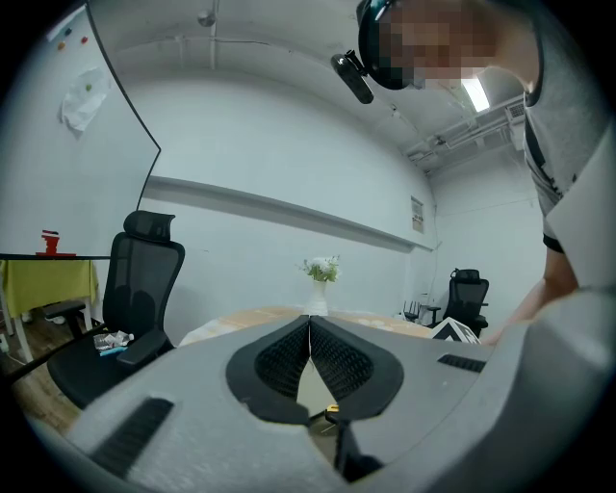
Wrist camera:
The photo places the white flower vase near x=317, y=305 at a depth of 552 millimeters.
